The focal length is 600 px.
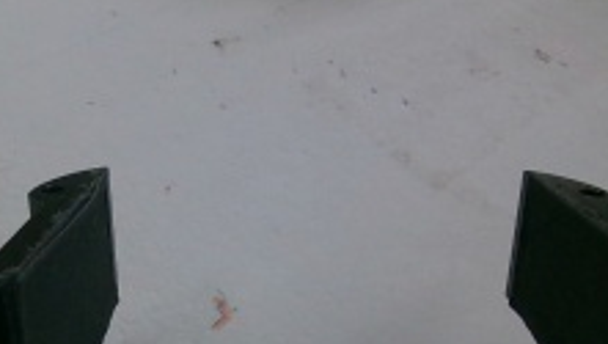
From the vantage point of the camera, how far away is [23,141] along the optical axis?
0.224m

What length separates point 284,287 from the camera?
0.618 ft

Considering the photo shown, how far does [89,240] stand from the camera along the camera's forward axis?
0.091 meters

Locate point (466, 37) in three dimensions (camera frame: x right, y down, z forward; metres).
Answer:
(0.075, -0.063, 0.285)

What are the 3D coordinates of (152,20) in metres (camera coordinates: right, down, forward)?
(-0.073, -0.073, 0.283)

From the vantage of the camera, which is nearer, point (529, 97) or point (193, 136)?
point (193, 136)

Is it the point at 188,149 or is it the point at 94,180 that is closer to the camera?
the point at 94,180

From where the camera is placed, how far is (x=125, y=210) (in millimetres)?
204

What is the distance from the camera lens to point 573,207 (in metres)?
0.090

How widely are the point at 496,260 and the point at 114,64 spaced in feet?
0.575

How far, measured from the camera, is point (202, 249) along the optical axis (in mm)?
196

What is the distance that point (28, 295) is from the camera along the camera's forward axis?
0.071 metres

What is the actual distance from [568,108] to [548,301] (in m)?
0.179

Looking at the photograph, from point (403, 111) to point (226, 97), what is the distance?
0.072 metres

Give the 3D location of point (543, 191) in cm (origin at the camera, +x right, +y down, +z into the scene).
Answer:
(3.8, 0.3, 9.8)

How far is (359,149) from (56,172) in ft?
0.373

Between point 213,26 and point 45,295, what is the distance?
224 mm

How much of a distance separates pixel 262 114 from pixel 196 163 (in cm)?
3.7

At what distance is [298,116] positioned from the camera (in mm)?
242

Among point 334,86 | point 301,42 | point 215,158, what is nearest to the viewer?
point 215,158

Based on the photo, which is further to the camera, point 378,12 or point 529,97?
point 378,12

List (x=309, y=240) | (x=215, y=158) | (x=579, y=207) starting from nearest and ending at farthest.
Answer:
(x=579, y=207) < (x=309, y=240) < (x=215, y=158)

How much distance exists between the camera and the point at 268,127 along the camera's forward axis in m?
0.237
